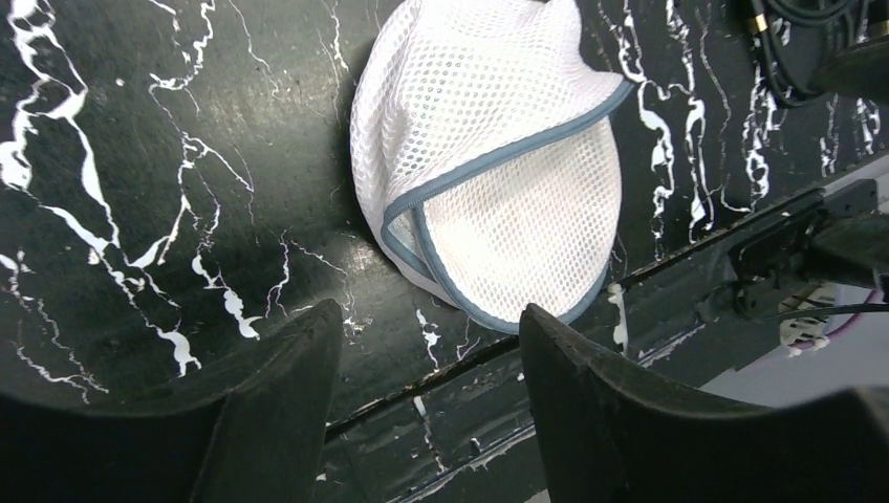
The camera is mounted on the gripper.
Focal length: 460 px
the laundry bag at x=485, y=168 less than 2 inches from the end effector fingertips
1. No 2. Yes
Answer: 1.
